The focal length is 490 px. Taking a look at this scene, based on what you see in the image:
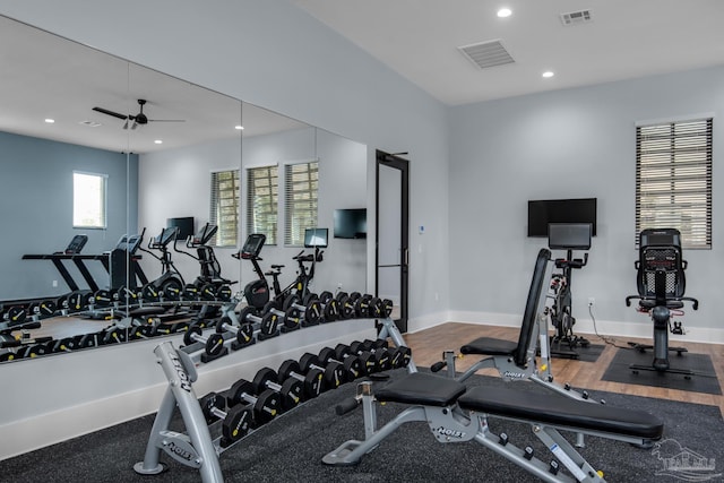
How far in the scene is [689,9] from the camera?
418 centimetres

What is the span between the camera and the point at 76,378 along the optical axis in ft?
8.85

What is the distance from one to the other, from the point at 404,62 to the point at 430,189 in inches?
68.9

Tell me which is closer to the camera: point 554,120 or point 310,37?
point 310,37

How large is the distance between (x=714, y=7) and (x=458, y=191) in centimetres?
348

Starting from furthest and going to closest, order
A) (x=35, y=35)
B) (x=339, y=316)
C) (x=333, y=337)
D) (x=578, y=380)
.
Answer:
(x=333, y=337) > (x=578, y=380) > (x=339, y=316) > (x=35, y=35)

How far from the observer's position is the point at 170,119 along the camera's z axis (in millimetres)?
3254

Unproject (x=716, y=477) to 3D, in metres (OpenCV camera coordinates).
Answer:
(1.57, 1.05, 2.17)

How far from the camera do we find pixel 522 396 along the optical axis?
6.33 feet

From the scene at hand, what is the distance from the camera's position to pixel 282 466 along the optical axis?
229 cm

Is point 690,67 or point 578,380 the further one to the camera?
point 690,67

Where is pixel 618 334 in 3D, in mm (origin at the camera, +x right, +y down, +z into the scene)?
(3045, 1102, 5820)

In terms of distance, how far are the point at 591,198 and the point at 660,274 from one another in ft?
6.49

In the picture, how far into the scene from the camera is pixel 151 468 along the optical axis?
222cm

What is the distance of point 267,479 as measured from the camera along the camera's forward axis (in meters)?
2.17

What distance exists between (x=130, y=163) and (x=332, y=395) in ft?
6.64

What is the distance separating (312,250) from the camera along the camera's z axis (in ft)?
14.6

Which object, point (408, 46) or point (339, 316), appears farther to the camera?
point (408, 46)

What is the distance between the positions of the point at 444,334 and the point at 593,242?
85.0 inches

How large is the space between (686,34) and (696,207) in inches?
76.0

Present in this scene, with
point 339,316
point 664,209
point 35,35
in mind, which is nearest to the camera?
point 35,35

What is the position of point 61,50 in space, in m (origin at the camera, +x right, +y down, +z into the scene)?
(-1.58, -1.01, 2.58)

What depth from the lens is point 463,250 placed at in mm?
6898
